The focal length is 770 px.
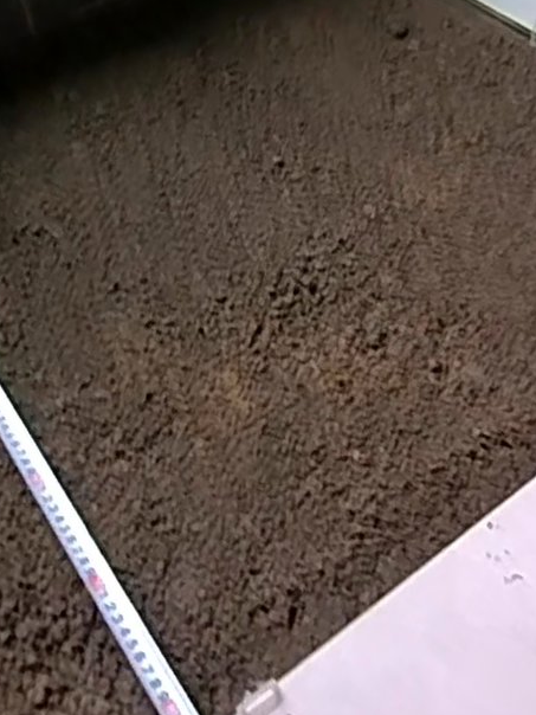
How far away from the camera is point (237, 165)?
820 mm

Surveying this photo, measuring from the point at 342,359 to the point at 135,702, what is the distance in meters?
0.309

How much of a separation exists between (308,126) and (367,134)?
0.067 metres

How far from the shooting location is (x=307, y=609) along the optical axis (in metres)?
0.565

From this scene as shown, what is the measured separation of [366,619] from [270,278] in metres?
0.318

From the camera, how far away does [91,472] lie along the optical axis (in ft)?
2.067

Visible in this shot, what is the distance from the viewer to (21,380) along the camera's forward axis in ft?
2.243

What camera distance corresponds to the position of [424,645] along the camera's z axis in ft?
1.771

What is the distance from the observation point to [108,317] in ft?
2.357

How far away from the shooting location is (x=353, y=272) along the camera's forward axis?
2.387 feet

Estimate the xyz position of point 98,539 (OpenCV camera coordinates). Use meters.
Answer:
(-0.129, 0.134, 0.598)

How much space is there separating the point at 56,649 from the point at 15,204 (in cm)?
46.4

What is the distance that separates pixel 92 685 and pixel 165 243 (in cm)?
40.0

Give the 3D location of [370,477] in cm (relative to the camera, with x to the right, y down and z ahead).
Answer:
(7.9, 9.0, 61.2)

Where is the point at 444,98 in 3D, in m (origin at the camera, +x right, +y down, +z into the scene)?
(0.201, -0.300, 0.858)

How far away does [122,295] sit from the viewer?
0.731 metres

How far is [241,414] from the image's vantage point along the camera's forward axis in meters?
0.652
